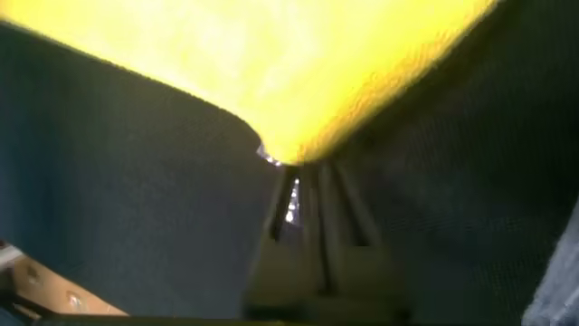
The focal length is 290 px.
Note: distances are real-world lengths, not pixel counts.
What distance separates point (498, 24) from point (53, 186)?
28.4cm

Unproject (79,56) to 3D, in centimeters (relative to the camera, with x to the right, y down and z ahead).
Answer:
(-12.0, -6.3, 16.8)

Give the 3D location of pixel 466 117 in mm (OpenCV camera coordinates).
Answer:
(65, -18, 107)

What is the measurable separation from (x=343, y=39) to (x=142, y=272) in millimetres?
210

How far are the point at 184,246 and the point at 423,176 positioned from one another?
0.489 ft

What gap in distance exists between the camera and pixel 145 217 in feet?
0.64

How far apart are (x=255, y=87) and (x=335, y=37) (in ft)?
0.13

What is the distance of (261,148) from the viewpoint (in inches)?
5.64

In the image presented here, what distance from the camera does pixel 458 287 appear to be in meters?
0.13

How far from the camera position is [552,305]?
0.371 ft

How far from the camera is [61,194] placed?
22.1 cm

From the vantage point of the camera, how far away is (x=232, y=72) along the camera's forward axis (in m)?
0.13

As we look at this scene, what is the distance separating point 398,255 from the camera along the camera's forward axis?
0.14 m

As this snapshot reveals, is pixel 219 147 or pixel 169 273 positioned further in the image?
pixel 169 273

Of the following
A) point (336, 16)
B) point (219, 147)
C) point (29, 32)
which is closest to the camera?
point (336, 16)

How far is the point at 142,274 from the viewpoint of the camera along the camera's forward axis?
21.8 cm

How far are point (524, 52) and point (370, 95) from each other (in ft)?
0.16

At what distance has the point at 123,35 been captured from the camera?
0.469 feet

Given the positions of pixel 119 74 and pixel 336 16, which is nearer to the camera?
pixel 336 16

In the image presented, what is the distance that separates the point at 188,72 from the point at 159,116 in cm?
3.6

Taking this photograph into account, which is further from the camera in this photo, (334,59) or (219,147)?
(219,147)

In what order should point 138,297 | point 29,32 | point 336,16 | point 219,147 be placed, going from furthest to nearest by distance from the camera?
point 138,297, point 29,32, point 219,147, point 336,16

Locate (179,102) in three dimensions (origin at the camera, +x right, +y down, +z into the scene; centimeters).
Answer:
(-5.6, -3.3, 15.2)
